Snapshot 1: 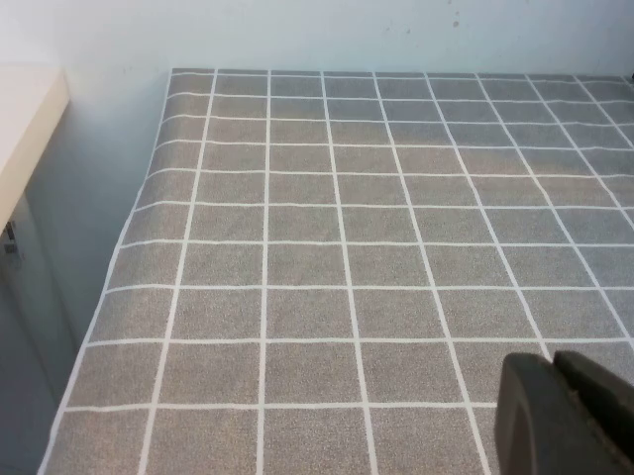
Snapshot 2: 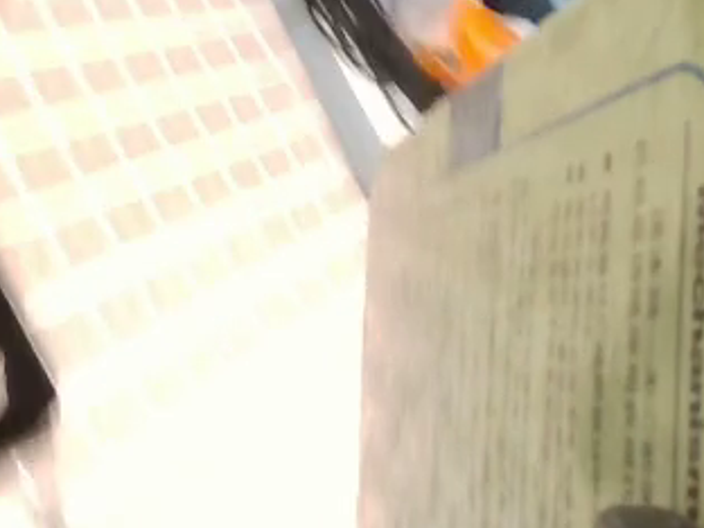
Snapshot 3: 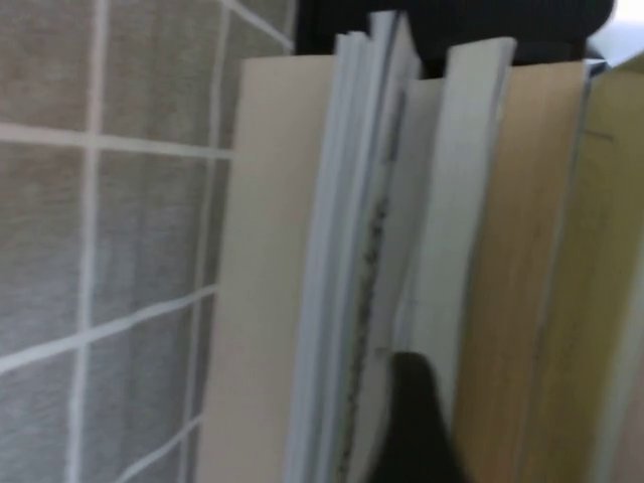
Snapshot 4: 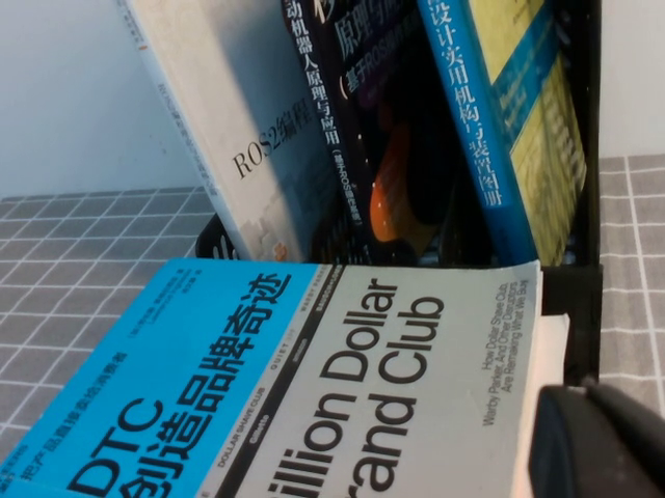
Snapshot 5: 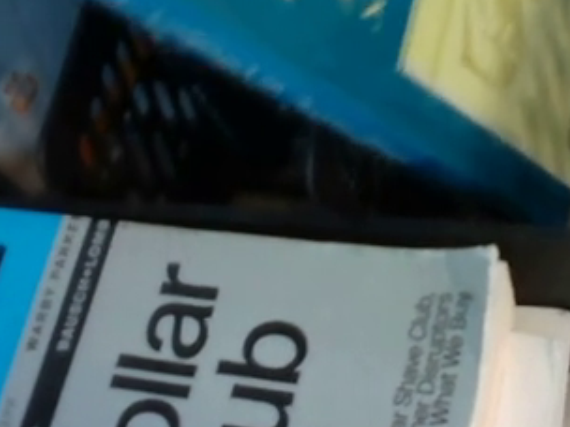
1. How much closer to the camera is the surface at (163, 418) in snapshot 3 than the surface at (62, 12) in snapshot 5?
9.5 inches.
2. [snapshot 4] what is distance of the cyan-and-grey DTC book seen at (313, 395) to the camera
11.6 inches.
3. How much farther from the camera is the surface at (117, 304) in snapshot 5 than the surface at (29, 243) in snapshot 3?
6.7 inches.
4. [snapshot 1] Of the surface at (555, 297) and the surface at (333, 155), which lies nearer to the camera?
The surface at (555, 297).
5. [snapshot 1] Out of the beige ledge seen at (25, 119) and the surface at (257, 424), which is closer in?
The surface at (257, 424).
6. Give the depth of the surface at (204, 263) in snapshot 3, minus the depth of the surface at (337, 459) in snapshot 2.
-25.6 inches.
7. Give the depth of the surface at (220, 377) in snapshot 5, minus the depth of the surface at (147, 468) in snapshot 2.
-15.8 inches.
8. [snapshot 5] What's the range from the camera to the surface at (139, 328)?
11.6 inches.
